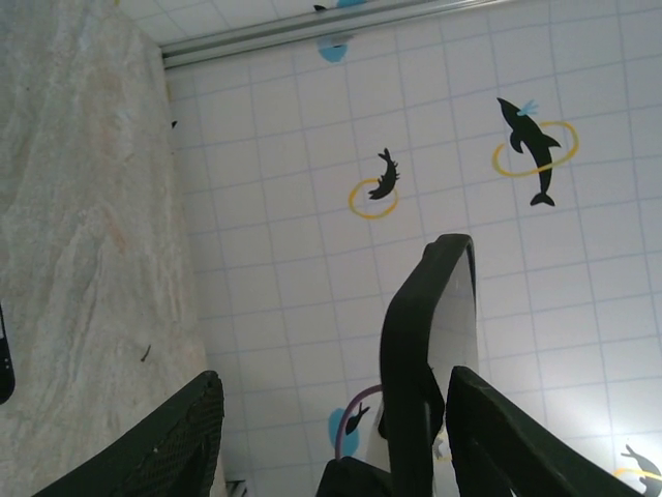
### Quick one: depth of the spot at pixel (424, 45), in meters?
Depth: 0.654 m.

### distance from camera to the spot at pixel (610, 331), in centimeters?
Roughly 64.2 cm.

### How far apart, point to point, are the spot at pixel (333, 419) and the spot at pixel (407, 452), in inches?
Somewhere around 25.0 in.

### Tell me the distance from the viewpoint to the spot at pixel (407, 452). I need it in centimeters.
About 9.4 cm.

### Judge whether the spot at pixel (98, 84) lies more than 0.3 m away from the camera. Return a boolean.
True

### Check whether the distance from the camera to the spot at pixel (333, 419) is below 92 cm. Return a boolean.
True

